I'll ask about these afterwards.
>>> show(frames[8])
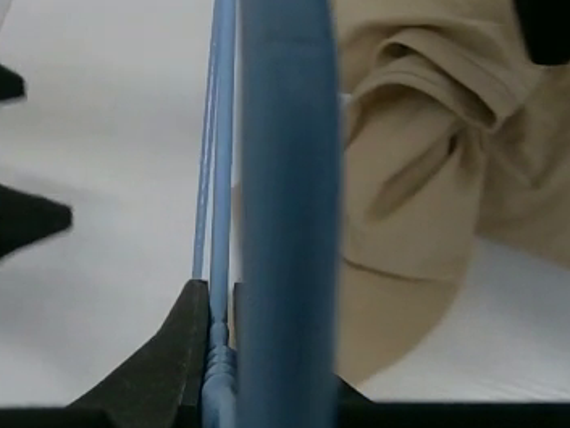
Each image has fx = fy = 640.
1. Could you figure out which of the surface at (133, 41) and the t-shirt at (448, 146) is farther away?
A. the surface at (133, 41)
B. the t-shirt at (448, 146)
A.
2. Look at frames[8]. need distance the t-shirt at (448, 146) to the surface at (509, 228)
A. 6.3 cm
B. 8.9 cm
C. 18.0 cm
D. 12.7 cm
A.
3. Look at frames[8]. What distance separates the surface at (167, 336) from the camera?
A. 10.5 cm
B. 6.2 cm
A.
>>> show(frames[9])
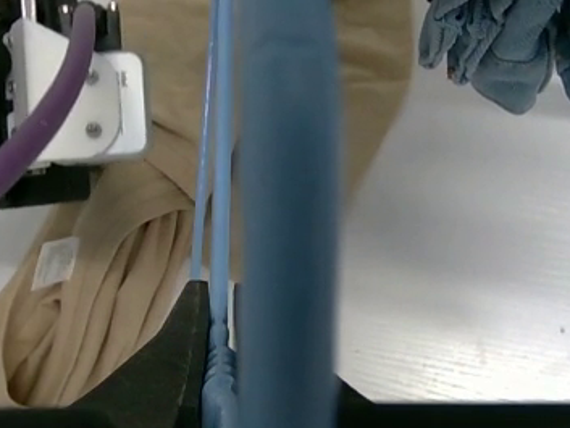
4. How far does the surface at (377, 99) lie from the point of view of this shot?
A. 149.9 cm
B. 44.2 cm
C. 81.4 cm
B.
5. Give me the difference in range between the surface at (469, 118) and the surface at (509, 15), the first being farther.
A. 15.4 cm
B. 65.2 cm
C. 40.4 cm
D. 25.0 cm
D.
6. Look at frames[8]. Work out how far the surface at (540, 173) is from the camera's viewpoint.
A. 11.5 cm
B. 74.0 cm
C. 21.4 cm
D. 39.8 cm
D.
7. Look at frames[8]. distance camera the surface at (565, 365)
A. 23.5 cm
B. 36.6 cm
B.
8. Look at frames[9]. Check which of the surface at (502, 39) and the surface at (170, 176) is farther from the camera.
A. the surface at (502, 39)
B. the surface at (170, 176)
B.
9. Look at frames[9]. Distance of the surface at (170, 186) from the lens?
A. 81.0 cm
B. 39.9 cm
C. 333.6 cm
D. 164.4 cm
B.
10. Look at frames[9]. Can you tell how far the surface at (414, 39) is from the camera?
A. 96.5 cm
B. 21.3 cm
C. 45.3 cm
C.
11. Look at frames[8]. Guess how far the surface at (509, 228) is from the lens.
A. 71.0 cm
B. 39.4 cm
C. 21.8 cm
B.
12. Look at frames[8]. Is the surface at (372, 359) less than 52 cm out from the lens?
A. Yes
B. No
A.
